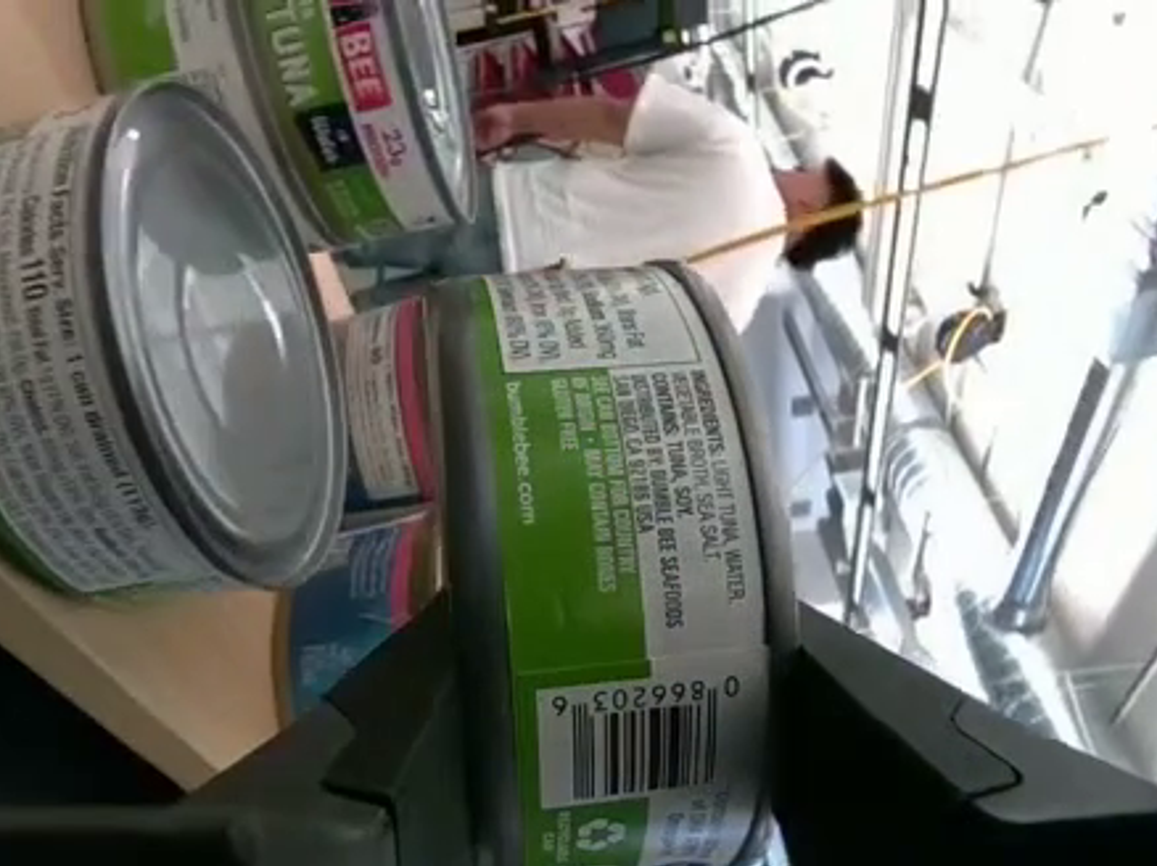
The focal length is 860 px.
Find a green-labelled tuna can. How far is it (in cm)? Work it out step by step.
Position in the image: (614, 582)
Edge pixels: (455, 588), (784, 560)
Size in the image = sqrt((784 - 455)**2 + (588 - 560)**2) = 330 px
True size ~ 3.3 cm
Depth = focal length * true size / size in the image = 860 * 3.3 / 330 = 8.6 cm
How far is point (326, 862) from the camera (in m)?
0.05
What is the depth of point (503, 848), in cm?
8.8
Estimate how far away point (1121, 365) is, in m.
3.51
